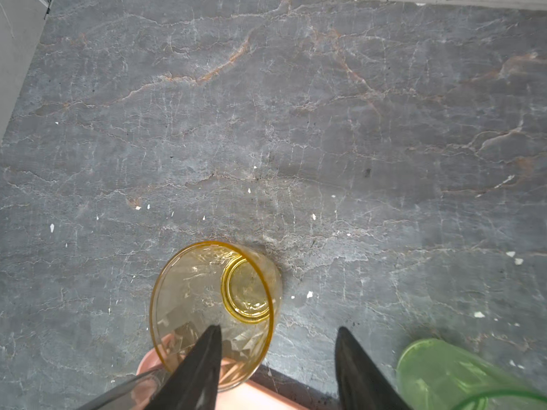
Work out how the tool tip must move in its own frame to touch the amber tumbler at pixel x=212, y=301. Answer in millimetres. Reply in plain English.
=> The hand-frame displacement from the fingertips to the amber tumbler at pixel x=212, y=301 is 63 millimetres left, 100 millimetres down and 107 millimetres forward.
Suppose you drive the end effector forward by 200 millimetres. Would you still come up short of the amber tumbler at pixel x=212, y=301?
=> No
